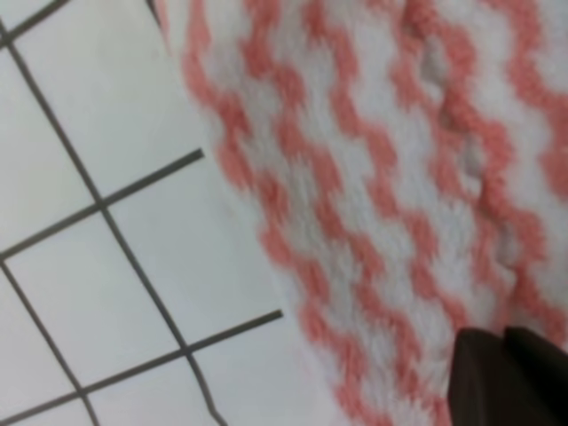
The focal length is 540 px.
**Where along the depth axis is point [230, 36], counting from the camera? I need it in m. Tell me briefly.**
The estimated depth of point [230, 36] from the camera is 0.122 m.

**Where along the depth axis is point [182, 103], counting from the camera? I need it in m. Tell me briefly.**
The estimated depth of point [182, 103] from the camera is 0.145 m.

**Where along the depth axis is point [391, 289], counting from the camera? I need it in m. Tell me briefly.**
The estimated depth of point [391, 289] from the camera is 0.140 m.

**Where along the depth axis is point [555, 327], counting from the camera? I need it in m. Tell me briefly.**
The estimated depth of point [555, 327] from the camera is 0.138 m.

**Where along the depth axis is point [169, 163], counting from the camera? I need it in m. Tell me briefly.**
The estimated depth of point [169, 163] from the camera is 0.150 m.

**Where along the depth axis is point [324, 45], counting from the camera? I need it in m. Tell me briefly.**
The estimated depth of point [324, 45] from the camera is 0.124 m.

